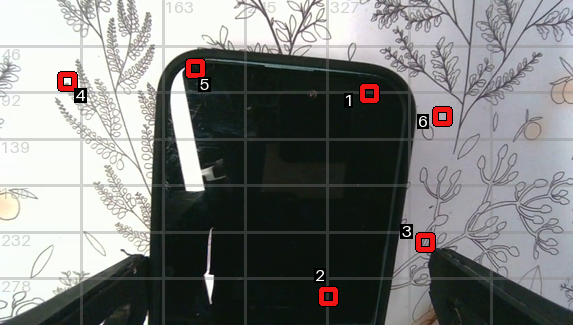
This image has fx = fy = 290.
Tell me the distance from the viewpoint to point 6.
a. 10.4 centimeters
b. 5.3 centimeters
a
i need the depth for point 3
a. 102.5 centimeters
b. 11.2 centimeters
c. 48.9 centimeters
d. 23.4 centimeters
b
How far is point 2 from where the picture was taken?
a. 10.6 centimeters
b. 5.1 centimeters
a
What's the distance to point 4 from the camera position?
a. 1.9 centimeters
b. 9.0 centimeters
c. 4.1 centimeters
b
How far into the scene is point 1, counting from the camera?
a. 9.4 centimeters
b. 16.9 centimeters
a
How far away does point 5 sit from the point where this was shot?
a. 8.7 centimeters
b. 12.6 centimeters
a
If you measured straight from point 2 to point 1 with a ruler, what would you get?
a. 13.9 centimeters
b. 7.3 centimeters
b
